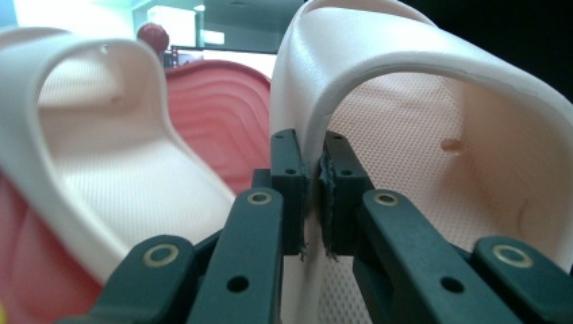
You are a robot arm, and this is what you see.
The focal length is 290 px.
How far back from the lens is the glossy red ribbed rack @ (216, 107) (millimetres)? Roughly 323 millimeters.
